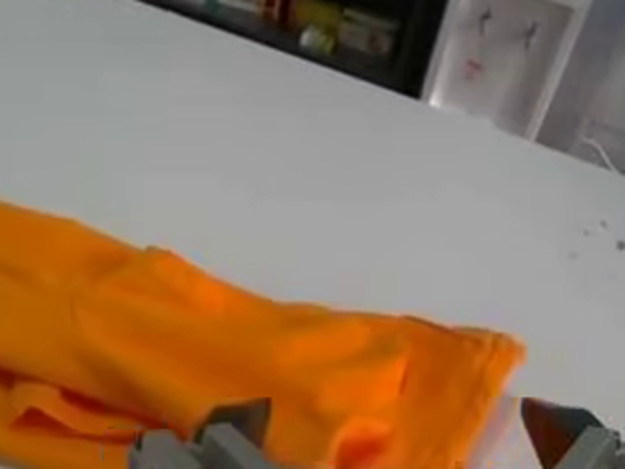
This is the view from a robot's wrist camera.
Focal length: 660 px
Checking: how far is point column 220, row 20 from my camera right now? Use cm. Maybe 181.0 centimeters.
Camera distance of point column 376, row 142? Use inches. Approximately 22.1 inches.
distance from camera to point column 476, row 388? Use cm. Roughly 31.1 centimeters.
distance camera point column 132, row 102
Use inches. Roughly 20.9 inches from the viewpoint.
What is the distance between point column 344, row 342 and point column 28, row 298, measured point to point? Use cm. roughly 14.8 centimeters
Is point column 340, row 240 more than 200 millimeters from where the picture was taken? yes
